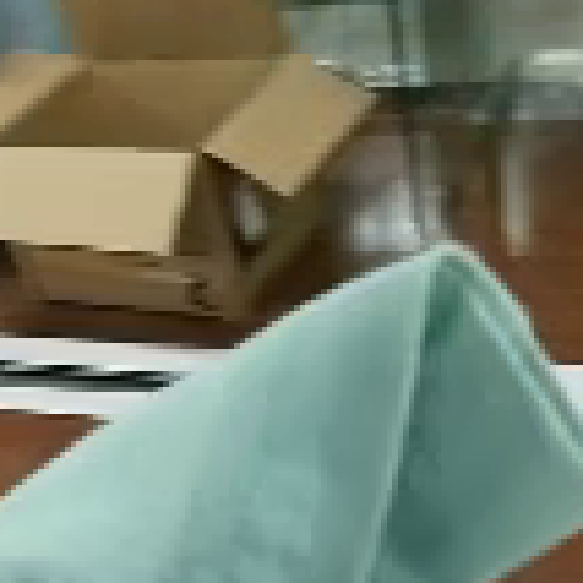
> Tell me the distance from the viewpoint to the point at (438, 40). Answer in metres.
The depth is 2.219 metres.
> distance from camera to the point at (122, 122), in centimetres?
About 208.1 centimetres.
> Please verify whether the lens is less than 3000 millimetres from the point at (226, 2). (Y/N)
Y
